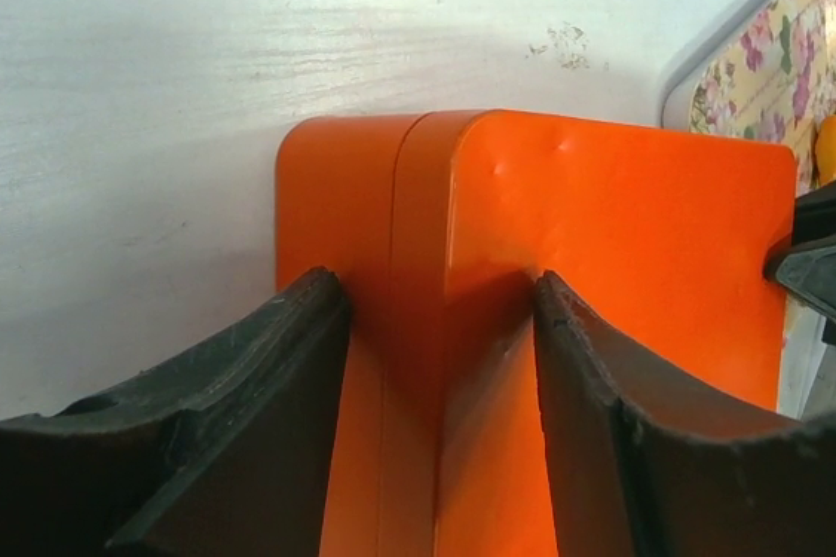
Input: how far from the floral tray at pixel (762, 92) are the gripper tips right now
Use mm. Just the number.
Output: 320
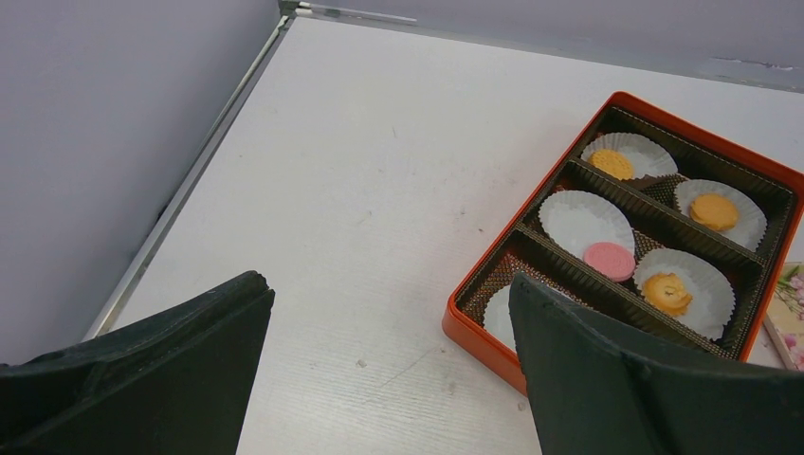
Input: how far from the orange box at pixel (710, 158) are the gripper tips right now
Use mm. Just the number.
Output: 433
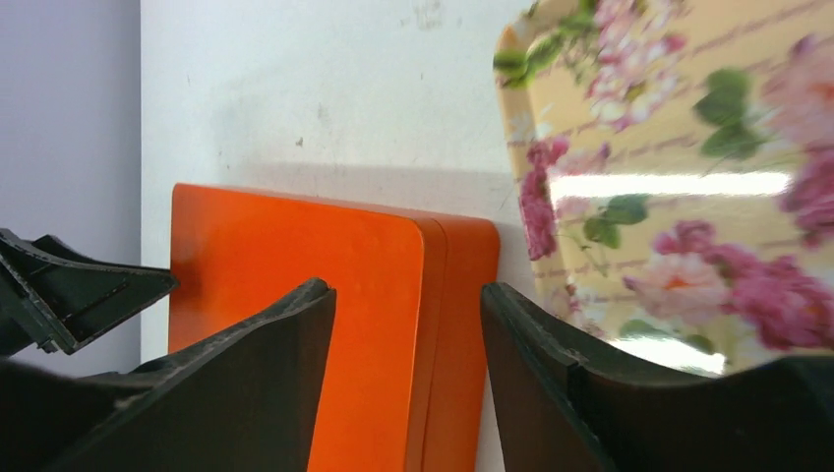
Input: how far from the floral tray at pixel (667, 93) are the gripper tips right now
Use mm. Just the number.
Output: 140
